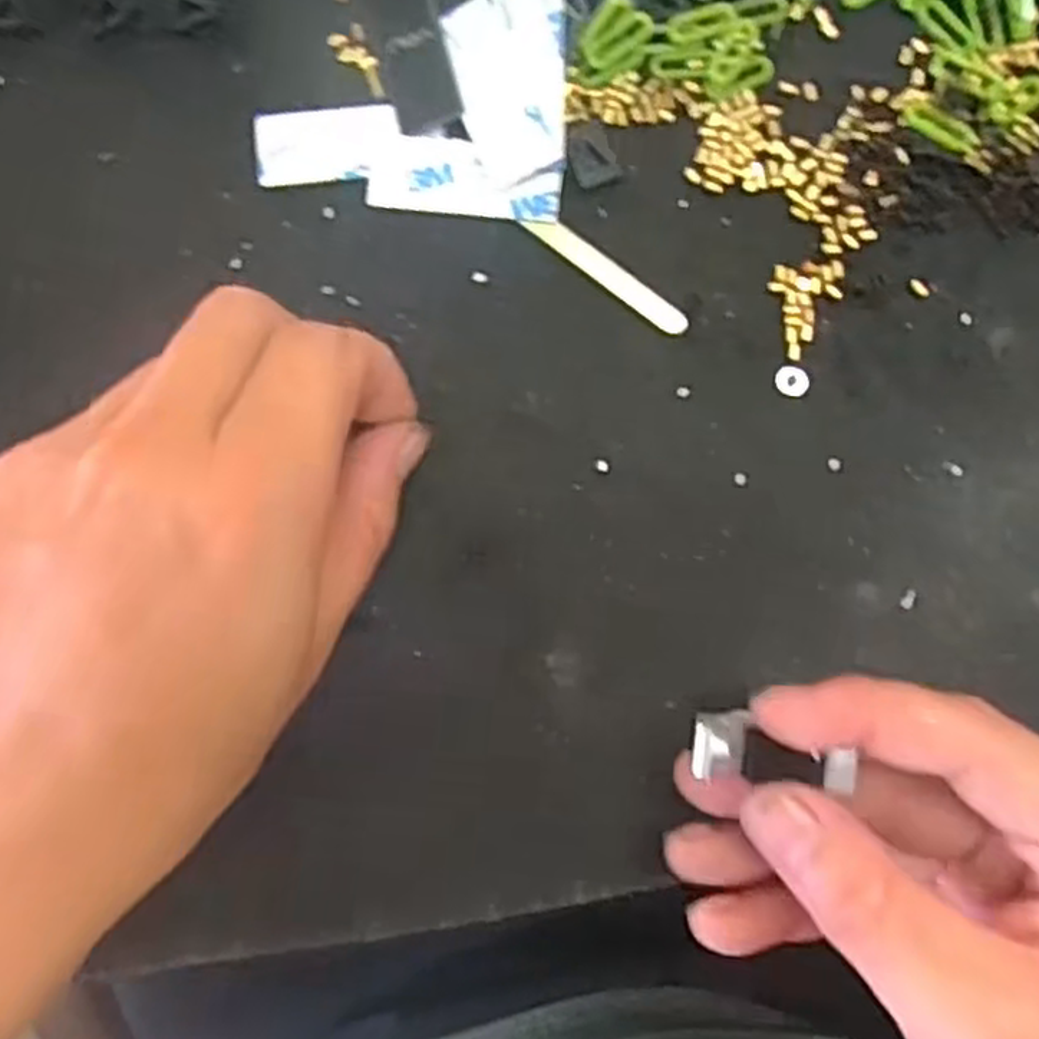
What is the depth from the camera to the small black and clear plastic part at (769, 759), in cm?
22.7
